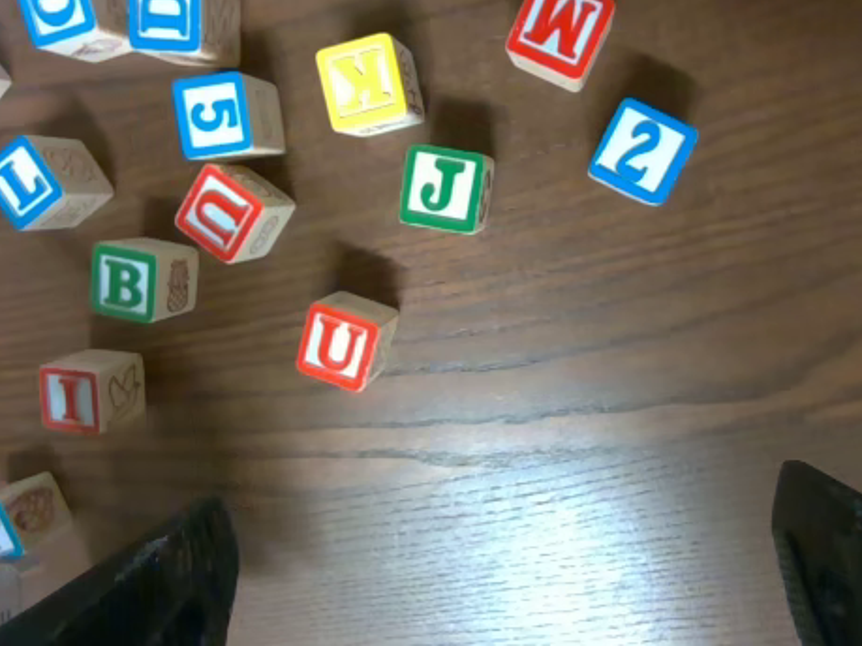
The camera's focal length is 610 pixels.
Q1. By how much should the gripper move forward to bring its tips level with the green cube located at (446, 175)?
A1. About 155 mm.

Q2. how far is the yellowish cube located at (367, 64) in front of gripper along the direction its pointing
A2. About 169 mm, forward only.

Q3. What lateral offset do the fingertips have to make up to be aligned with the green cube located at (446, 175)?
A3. Probably 15 mm to the left.

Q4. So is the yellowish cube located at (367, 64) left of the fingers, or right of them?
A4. Looks like left.

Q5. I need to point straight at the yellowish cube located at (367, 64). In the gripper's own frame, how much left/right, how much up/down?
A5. It's 44 mm to the left and 59 mm up.

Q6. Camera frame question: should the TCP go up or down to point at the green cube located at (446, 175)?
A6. Up, as the camera sees it.

